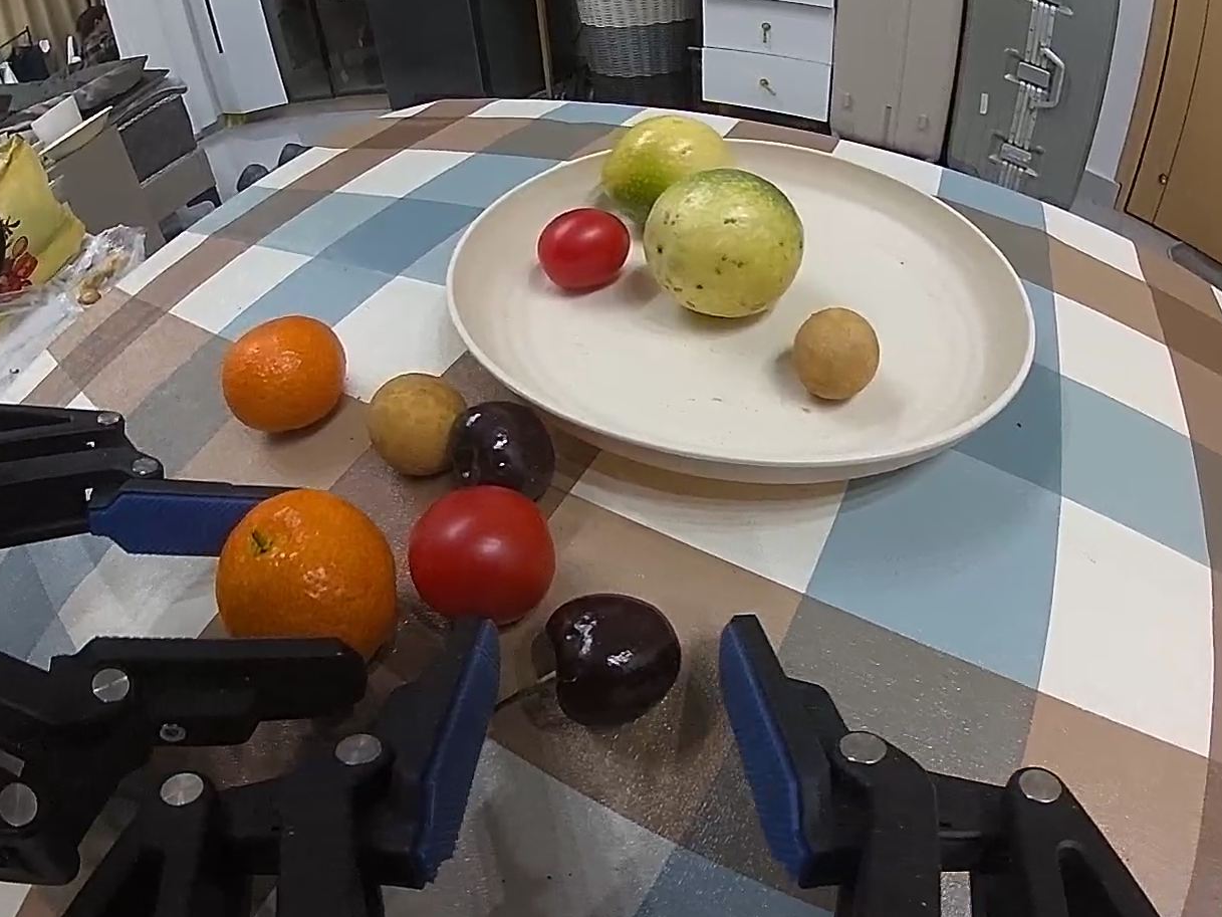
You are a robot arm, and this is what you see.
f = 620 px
Viewing this photo the right way up, on which side of the dark plum does the brown longan appear: right or left?
left
In a mirror-image copy of the picture, is the brown longan farther right than the dark plum?
yes
If you spun the picture half a turn, which of the dark plum or the brown longan would sit lower in the frame?
the brown longan
